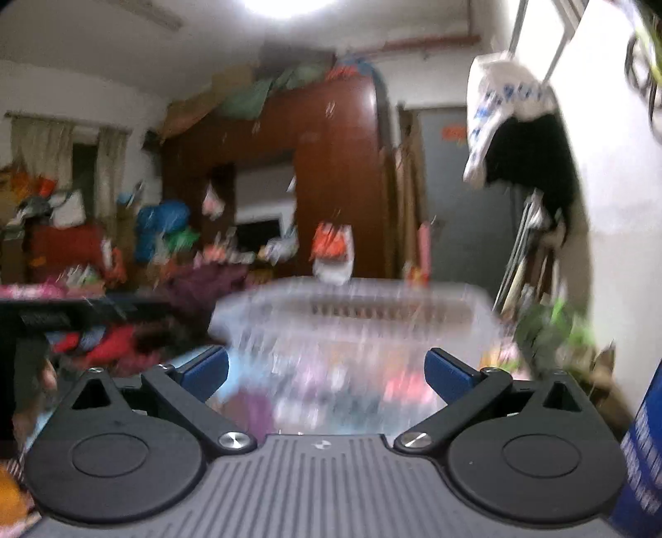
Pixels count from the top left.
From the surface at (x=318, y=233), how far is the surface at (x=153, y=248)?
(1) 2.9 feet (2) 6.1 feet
2
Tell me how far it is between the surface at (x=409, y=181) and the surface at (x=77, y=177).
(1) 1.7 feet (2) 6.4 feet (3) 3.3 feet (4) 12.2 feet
4
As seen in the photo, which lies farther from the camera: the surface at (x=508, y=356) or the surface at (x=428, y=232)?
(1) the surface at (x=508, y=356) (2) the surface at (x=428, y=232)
2
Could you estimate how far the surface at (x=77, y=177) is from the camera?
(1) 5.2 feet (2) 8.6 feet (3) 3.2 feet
2
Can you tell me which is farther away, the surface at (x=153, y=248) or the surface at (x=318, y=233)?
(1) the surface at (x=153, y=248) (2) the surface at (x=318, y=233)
1
